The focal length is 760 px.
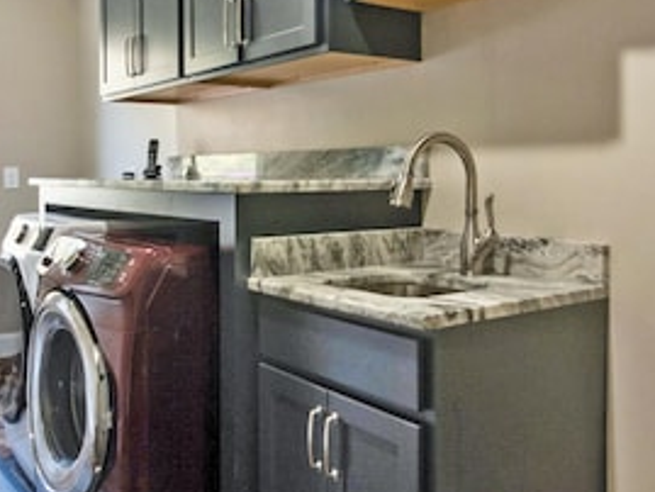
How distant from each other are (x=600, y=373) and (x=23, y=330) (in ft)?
6.13

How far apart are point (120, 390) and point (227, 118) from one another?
166 cm

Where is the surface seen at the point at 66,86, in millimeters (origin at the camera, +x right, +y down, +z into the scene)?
(-1610, -983, 4537)

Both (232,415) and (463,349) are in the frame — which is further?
(232,415)

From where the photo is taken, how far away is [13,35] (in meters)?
4.30

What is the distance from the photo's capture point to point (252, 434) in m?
1.96

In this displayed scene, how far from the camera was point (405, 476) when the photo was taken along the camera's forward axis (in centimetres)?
153

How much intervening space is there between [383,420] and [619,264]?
0.69 metres

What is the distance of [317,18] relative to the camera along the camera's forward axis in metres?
2.08

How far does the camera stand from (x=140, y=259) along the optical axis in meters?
1.91

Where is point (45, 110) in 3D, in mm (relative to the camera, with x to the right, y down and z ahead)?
(-1719, -821, 4469)

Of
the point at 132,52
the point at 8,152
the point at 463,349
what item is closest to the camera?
the point at 463,349

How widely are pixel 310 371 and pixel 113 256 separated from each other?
62cm

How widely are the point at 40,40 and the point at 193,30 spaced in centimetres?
219

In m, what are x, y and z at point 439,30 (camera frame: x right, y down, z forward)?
(0.32, -0.63, 2.21)

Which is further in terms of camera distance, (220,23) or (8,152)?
(8,152)

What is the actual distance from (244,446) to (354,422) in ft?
1.39

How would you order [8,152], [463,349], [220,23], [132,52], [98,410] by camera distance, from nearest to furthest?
[463,349]
[98,410]
[220,23]
[132,52]
[8,152]

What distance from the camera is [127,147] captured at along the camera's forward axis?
412cm

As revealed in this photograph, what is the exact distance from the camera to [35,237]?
2611 millimetres

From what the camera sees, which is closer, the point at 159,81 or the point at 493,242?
the point at 493,242

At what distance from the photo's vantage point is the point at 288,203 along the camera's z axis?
198cm

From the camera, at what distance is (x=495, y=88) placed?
2.07 m
